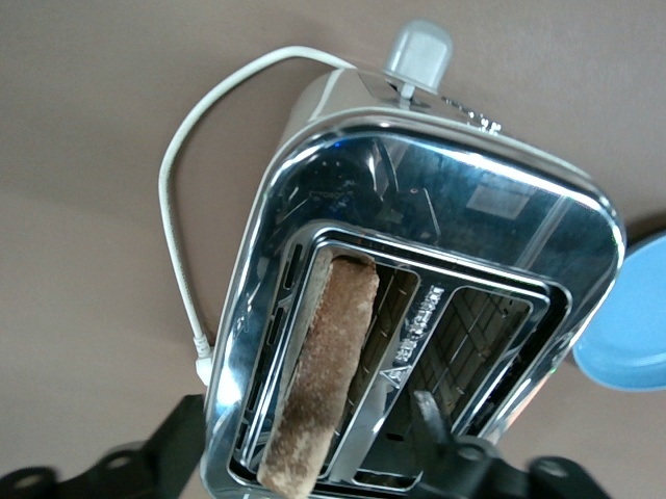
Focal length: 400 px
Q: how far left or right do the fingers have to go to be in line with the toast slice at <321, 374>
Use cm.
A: Right 0.5 centimeters
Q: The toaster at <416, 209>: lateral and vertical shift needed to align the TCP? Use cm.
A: Right 3.8 centimeters, up 8.0 centimeters
